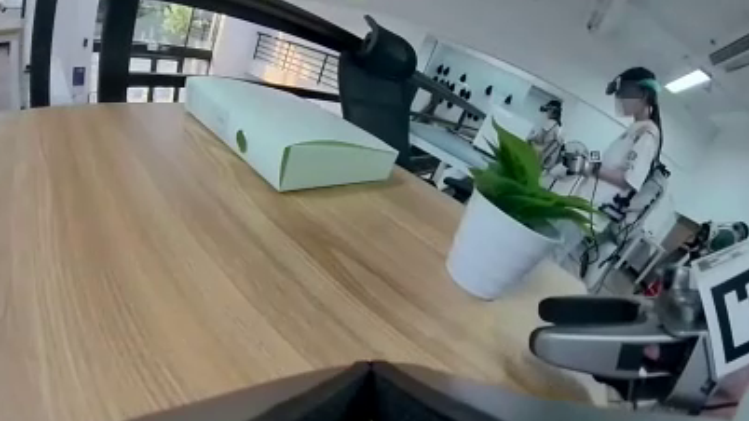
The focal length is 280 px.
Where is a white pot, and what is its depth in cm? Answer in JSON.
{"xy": [494, 252], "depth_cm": 25.5}
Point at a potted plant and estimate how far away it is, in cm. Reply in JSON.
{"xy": [515, 220], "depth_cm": 23.5}
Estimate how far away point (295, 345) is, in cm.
16.7
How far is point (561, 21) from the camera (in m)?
3.53
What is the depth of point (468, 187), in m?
1.16
